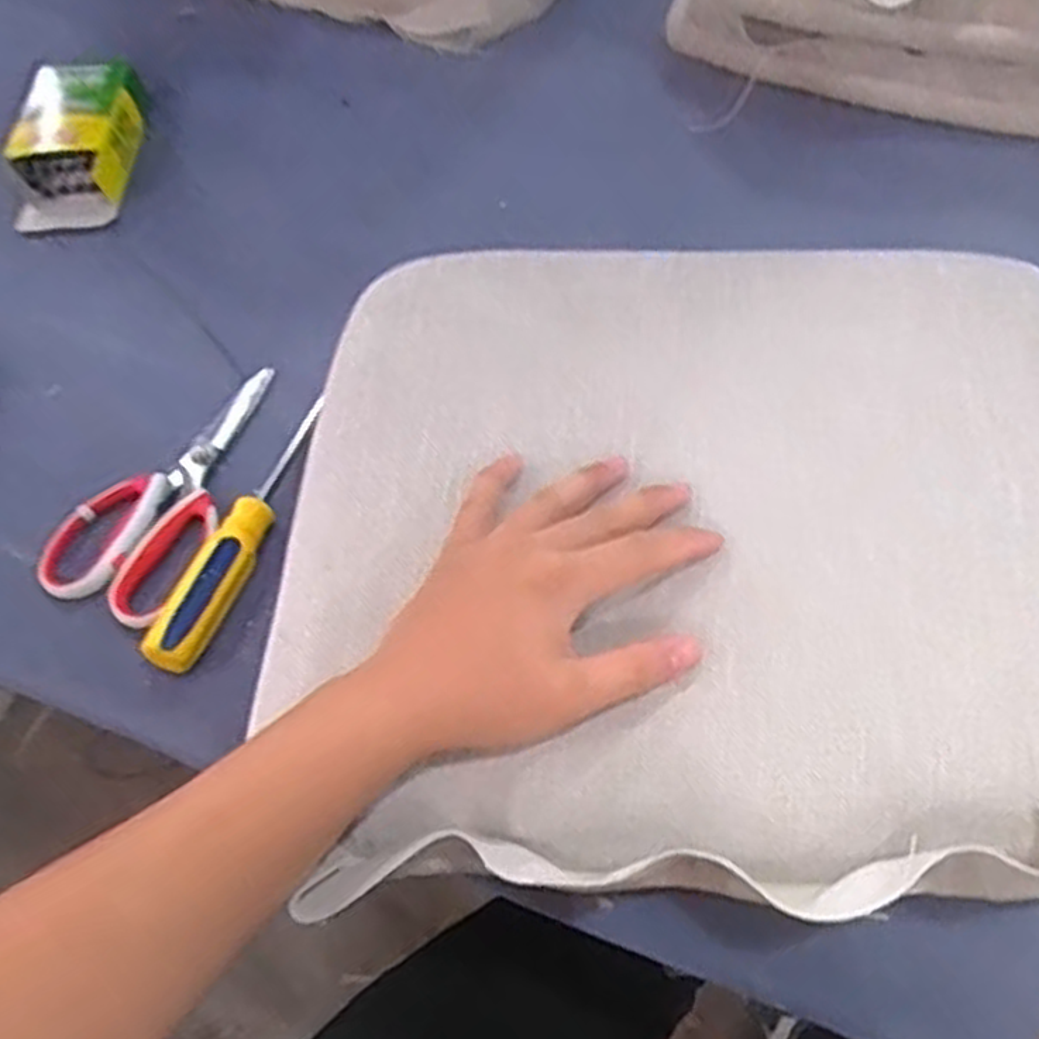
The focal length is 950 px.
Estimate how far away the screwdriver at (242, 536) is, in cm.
57.6
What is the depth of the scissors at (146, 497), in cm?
60.7
